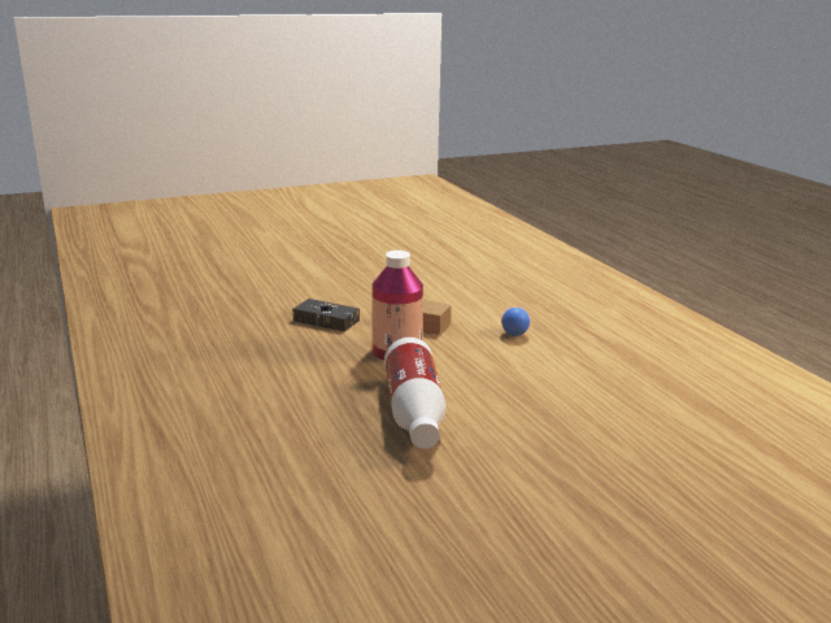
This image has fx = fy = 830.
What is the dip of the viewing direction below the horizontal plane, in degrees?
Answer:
23
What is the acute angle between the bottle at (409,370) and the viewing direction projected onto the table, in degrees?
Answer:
6
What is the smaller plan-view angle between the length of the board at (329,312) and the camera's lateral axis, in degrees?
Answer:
24
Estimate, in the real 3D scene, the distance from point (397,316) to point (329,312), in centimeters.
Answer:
15.9
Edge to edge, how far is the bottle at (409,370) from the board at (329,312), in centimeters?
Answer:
15.7
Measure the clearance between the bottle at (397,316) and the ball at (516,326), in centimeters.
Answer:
12.0
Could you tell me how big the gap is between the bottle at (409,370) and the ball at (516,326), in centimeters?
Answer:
16.3
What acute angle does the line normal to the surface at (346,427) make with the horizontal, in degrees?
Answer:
90
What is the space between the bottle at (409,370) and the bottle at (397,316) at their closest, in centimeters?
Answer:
5.1
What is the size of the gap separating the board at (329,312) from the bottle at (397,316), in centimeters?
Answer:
6.1
